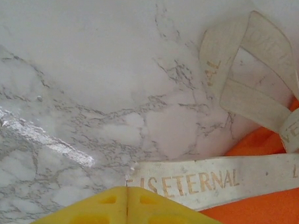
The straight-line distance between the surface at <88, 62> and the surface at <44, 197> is 11 cm.
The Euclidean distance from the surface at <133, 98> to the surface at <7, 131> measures 9 cm.
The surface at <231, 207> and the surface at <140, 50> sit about 15 cm from each other.
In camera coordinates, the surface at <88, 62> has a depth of 16 cm.
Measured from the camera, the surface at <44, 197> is 19 cm away.
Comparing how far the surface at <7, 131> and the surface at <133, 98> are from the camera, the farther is the surface at <133, 98>.
